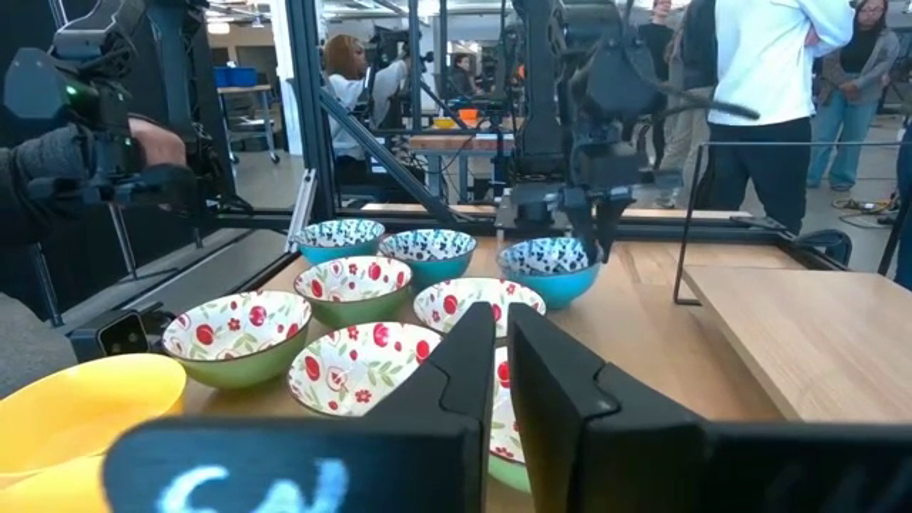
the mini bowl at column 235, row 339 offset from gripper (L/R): 21.4cm left.
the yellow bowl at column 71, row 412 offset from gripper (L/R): 28.9cm left.
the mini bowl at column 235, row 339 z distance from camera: 42.7cm.
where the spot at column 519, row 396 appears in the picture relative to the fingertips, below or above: Below.
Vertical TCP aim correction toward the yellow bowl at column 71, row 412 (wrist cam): Down.
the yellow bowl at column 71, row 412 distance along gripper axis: 17.6cm.
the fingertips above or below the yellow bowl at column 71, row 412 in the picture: Above.
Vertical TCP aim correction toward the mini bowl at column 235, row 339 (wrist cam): Down.
